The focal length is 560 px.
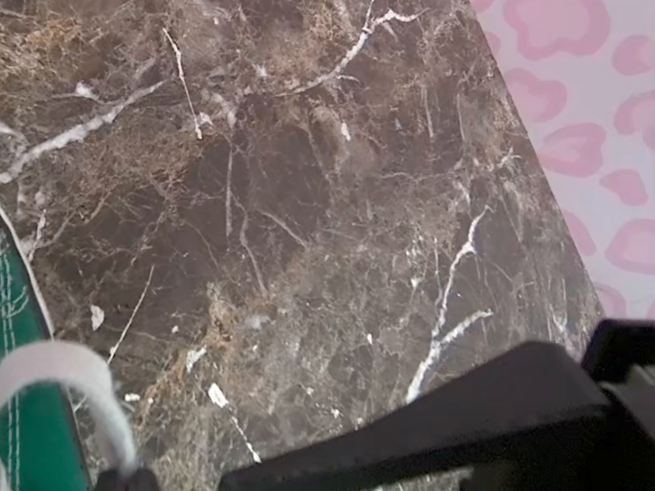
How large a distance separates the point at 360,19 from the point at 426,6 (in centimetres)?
11.8

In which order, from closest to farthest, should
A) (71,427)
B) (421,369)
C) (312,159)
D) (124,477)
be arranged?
(124,477), (71,427), (312,159), (421,369)

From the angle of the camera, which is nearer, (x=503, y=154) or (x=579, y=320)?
(x=503, y=154)

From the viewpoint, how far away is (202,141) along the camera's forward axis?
270mm

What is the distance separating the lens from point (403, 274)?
15.55 inches

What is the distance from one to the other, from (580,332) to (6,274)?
1.805 feet

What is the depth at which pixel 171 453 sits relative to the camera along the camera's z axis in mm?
225

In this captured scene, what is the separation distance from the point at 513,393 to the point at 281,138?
209 mm

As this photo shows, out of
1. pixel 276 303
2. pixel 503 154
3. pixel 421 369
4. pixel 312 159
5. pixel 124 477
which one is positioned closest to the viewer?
pixel 124 477

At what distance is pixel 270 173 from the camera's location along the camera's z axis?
0.309 m

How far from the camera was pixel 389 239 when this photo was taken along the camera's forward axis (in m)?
0.390

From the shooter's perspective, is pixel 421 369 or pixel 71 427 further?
pixel 421 369

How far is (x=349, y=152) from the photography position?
374 millimetres

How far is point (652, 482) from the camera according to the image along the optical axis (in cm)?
13.4

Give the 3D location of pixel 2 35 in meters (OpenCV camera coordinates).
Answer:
(-0.124, -0.077, 0.188)

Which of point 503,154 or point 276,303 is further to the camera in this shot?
point 503,154

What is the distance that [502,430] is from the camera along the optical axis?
0.134 m

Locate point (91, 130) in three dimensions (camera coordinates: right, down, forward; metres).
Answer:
(-0.096, -0.045, 0.216)

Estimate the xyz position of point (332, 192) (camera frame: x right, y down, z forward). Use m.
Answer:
(0.001, -0.030, 0.351)

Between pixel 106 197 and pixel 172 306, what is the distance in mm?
53

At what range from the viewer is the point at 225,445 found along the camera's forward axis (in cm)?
24.9

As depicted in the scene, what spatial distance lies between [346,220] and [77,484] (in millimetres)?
228

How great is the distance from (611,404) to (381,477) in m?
0.046
